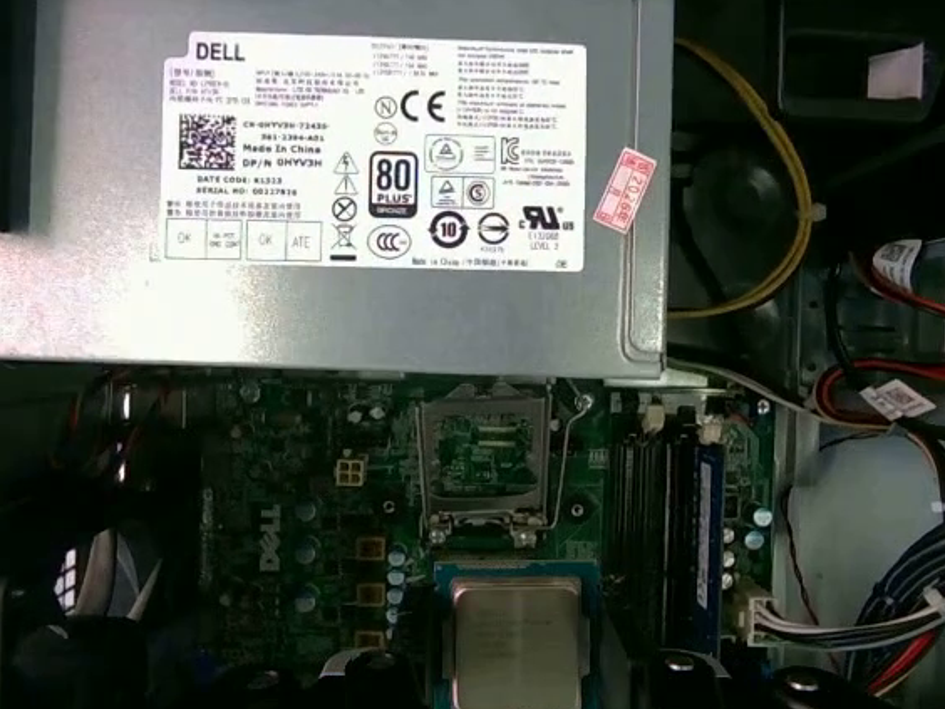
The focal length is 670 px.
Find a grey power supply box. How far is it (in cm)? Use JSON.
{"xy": [314, 155], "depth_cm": 12.1}
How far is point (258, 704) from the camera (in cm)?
9.4
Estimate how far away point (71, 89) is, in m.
0.12
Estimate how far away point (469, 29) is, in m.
0.12
